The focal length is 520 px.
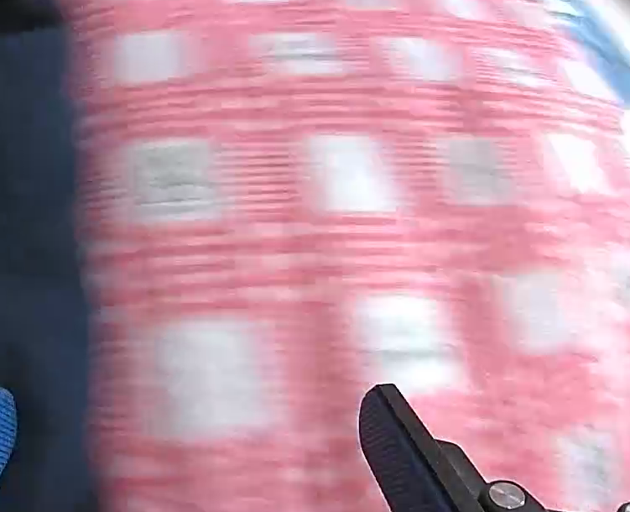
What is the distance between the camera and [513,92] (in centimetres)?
32.4

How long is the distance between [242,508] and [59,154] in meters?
0.138

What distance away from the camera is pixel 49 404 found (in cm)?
12.4

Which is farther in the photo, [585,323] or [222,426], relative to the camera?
[585,323]

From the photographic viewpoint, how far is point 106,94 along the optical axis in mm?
224

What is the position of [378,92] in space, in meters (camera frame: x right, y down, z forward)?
(0.038, -0.090, 0.280)

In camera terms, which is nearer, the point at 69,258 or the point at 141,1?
the point at 69,258

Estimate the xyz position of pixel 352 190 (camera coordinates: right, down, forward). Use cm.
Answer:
(1.8, -3.0, 23.8)

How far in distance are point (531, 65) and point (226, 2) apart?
0.754 ft

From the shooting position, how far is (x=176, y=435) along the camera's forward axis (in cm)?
16.3

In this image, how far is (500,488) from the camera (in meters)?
0.079

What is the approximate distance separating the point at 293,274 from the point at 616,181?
0.254m

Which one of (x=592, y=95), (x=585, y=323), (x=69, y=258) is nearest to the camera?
(x=69, y=258)

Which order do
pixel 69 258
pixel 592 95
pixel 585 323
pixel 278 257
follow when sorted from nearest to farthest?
pixel 69 258, pixel 278 257, pixel 585 323, pixel 592 95

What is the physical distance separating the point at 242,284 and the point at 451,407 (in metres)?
0.099

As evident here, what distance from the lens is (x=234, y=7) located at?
286 millimetres

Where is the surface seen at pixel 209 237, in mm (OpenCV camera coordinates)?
(-42, -7, 202)

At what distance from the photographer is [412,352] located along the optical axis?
0.208 metres

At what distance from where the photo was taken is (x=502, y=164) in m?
0.283

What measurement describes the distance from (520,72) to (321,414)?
0.288 metres

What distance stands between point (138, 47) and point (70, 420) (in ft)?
0.651

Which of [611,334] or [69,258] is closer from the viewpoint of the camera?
[69,258]

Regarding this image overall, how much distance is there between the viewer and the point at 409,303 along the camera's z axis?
21.9 centimetres
